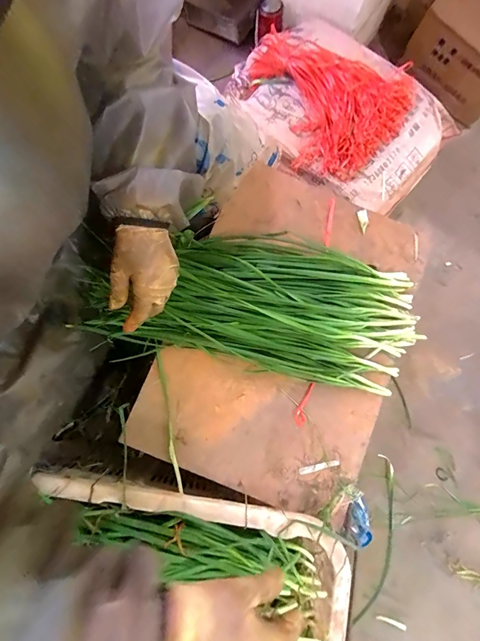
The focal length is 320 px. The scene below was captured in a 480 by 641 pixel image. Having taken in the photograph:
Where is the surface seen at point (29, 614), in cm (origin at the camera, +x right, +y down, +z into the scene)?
(-14.9, 20.8, 22.5)

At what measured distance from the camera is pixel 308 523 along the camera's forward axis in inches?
17.51

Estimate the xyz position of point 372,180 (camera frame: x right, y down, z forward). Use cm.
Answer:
(29.8, -31.3, 71.2)

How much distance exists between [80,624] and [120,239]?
0.35 metres

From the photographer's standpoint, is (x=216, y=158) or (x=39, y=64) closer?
(x=39, y=64)

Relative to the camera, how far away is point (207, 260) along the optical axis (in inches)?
19.85

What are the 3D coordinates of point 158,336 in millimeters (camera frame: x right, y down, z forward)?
(-127, 24, 497)

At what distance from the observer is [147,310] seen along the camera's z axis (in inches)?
15.63

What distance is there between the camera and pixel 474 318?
90.6 centimetres

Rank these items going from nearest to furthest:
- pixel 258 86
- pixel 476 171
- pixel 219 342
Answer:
pixel 219 342 → pixel 258 86 → pixel 476 171

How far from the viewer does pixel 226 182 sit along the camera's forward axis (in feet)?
1.47

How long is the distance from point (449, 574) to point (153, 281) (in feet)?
3.30

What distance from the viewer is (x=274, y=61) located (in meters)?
0.73

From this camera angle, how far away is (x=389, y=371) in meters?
0.52

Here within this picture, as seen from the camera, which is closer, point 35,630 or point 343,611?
point 35,630

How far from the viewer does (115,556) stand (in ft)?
0.91

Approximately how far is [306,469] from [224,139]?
487mm

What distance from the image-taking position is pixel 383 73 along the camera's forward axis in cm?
75.2

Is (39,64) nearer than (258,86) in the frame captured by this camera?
Yes

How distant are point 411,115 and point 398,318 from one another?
21.61 inches

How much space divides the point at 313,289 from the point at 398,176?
460mm

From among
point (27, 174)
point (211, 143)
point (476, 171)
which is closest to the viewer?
point (27, 174)

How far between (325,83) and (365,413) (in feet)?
2.31
